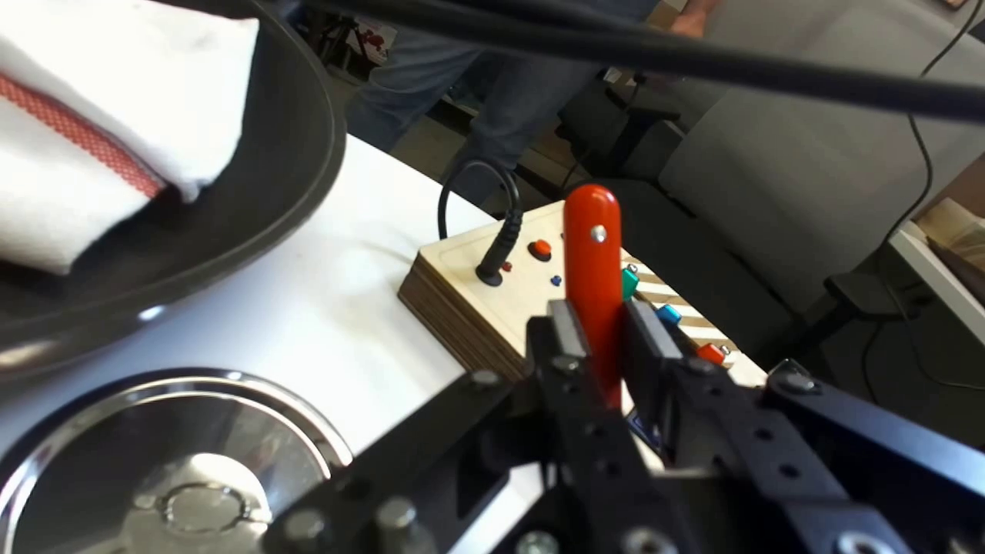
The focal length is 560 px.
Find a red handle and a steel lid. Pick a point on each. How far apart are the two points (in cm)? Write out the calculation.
Red handle: pixel (593, 221), depth ≈ 16.6 cm
Steel lid: pixel (165, 466), depth ≈ 17.4 cm
Difference across the image ≈ 15.0 cm
Depth difference = 17.4 - 16.6 = 0.8 cm
Straight-line distance = √(difference across the image² + depth difference²) = √(15.0² + 0.8²) = 15.0 cm
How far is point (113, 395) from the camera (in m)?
0.184
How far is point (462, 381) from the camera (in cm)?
12.1
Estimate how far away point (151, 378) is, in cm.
19.2
